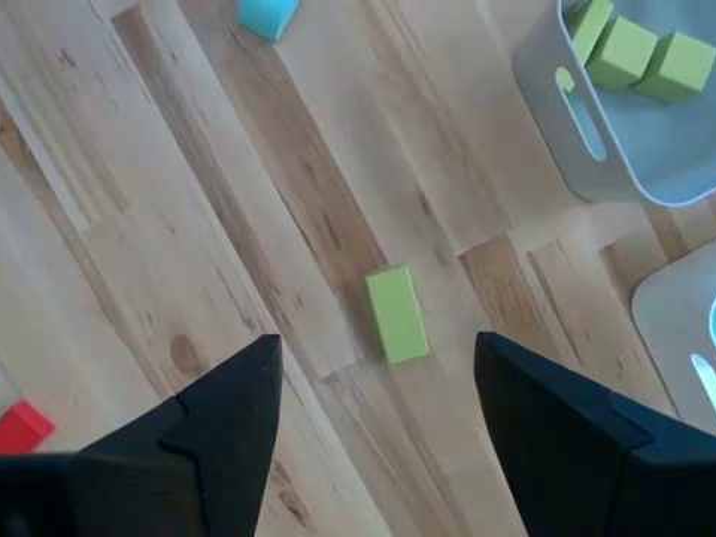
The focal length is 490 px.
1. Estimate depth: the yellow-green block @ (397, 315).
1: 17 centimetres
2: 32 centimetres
2: 32 centimetres
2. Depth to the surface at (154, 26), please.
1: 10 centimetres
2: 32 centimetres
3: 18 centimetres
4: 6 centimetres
2: 32 centimetres
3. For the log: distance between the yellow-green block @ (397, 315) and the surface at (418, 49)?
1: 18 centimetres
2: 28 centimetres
1: 18 centimetres
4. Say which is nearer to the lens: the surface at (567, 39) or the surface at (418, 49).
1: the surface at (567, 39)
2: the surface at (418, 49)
1: the surface at (567, 39)
